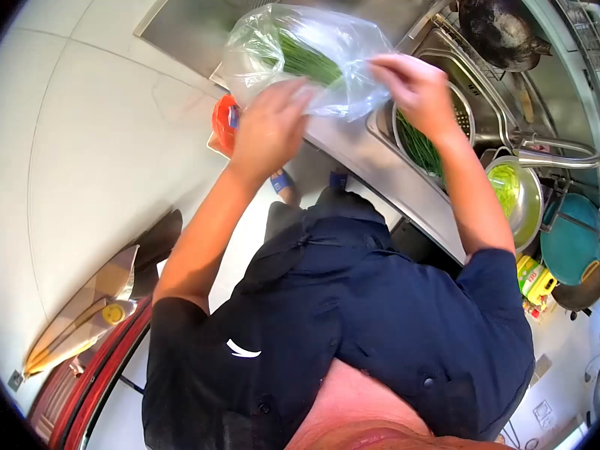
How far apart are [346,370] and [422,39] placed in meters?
0.711

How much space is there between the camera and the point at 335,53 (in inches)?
16.26

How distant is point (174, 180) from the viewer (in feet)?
2.278

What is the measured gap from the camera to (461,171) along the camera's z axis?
25.4 cm

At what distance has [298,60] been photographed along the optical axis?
0.434 m

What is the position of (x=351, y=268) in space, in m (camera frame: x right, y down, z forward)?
(0.063, 0.054, 0.275)

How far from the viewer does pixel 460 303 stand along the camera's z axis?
0.195 m

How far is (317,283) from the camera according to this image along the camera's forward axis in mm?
266

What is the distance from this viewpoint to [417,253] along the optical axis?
1.344 m

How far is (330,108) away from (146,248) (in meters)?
0.809

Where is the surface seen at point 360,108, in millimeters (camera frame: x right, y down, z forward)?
(110, -214, 373)

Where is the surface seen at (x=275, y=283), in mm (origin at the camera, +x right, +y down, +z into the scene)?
(-31, 73, 283)

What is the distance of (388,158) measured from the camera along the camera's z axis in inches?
20.11

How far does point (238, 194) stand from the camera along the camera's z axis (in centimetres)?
31.7
